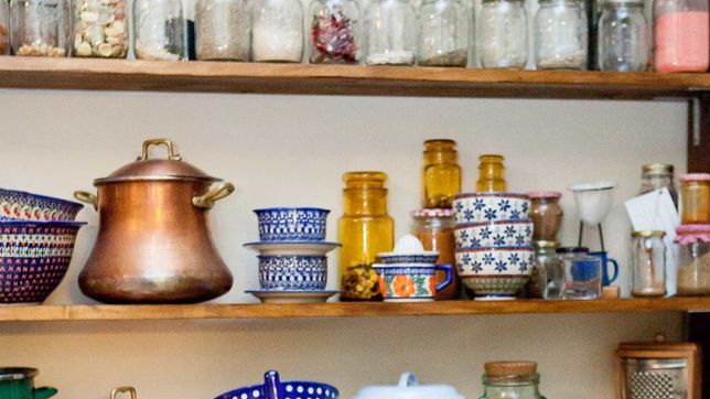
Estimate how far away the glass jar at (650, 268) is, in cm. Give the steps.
Endpoints: (648, 232), (648, 297)
True size: about 13.2 cm
Apparent size = 297 - 232 = 65 px
Focal length: about 1350 px
Distance from the camera = focal length * true size / apparent size = 1350 * 13.2 / 65 = 274.2 cm
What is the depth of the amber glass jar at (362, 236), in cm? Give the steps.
Endpoints: (365, 171), (365, 300)
True size: about 26.0 cm
Apparent size = 300 - 171 = 129 px
Distance from the camera = focal length * true size / apparent size = 1350 * 26.0 / 129 = 272.1 cm
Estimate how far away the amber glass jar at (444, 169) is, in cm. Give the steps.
Endpoints: (441, 138), (441, 209)
True size: about 14.6 cm
Apparent size = 209 - 138 = 71 px
Distance from the camera = focal length * true size / apparent size = 1350 * 14.6 / 71 = 277.6 cm
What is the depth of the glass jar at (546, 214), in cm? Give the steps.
Endpoints: (547, 192), (549, 243)
True size: about 10.3 cm
Apparent size = sqrt((549 - 547)^2 + (243 - 192)^2) = 51 px
Distance from the camera = focal length * true size / apparent size = 1350 * 10.3 / 51 = 272.6 cm
